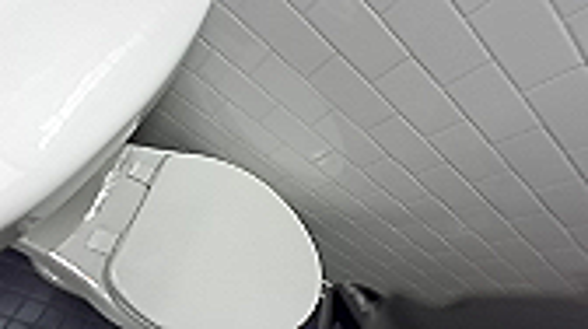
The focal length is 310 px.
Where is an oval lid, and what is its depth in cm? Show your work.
Location: (215, 264)
Opposite edges: (137, 213), (309, 307)
Size in pixels = √((309 - 137)² + (307 - 213)²) = 196 px
Real size ≈ 40.9 cm
Distance from the camera = focal length × real size / size in pixels = 310 × 40.9 / 196 = 64.7 cm
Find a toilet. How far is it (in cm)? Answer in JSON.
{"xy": [152, 229], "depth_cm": 55.3}
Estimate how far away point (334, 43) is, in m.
0.491
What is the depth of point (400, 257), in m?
0.950
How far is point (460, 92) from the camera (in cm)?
49.9
